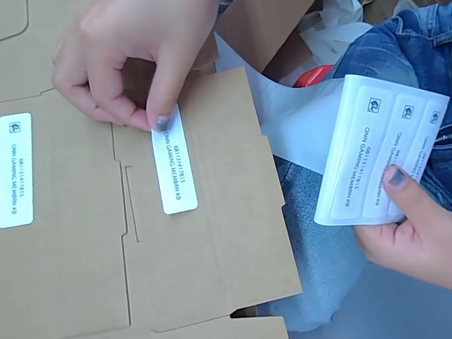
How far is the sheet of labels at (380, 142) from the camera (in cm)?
18.3
